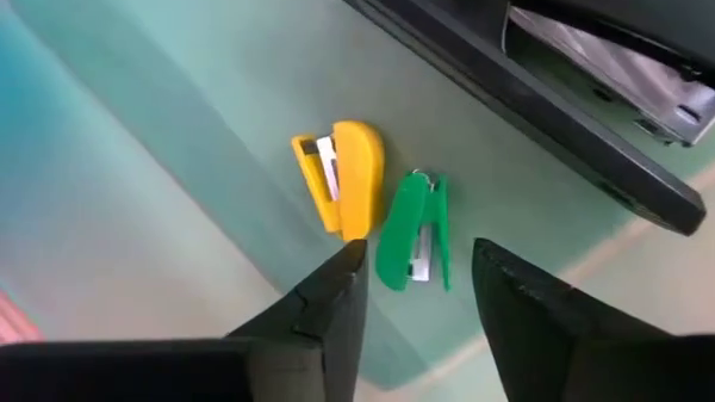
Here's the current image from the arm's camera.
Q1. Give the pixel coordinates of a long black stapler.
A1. [572, 116]

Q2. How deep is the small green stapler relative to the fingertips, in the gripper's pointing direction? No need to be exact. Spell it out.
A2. Fifteen millimetres

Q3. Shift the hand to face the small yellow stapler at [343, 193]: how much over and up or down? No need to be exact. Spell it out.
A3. Left: twenty-four millimetres and up: ten millimetres

